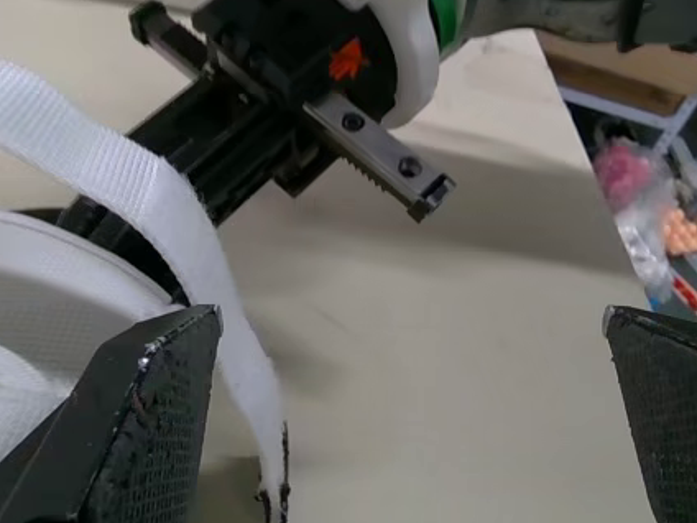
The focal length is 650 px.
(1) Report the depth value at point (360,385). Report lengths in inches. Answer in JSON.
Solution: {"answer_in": 7.6}
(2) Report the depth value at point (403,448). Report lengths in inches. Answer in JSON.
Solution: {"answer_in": 7.2}
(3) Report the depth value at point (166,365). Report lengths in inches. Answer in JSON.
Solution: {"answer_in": 3.1}
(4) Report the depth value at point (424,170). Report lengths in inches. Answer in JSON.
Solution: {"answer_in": 6.5}
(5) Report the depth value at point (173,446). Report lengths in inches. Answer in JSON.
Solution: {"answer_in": 3.1}
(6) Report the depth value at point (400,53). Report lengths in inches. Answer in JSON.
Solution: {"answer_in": 7.0}
